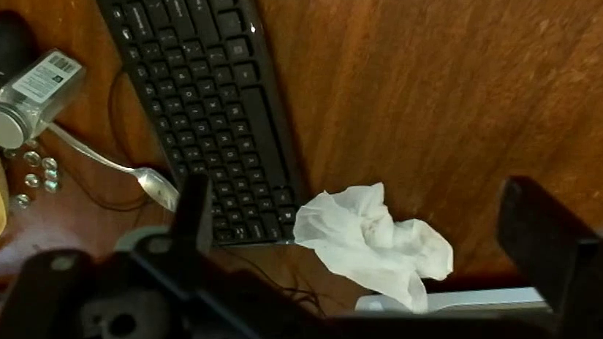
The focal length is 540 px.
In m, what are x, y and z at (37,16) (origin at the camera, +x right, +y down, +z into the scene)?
(-0.254, -0.147, 0.487)

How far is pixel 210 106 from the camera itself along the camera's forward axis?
1.596 ft

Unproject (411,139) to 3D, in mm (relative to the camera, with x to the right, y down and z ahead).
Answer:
(96, -27, 484)

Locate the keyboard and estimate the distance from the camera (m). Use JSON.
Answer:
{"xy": [218, 82], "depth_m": 0.469}

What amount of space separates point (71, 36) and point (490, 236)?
44.5cm

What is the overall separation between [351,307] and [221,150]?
0.265m

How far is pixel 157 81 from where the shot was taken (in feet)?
1.576

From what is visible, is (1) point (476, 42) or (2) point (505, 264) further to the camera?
(2) point (505, 264)

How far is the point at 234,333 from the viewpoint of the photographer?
0.284ft

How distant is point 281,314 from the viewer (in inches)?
3.49

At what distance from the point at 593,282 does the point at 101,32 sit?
0.473m

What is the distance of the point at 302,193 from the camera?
1.762 ft

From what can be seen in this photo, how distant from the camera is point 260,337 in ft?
0.273

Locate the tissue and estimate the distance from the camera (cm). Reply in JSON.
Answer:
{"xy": [376, 240], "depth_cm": 53.3}

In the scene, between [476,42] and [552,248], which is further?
[476,42]

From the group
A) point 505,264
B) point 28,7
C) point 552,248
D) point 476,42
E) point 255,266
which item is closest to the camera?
point 552,248

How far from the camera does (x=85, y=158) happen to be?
59.4 cm

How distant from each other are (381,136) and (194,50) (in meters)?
0.183

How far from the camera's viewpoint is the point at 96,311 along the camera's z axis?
4.19 inches
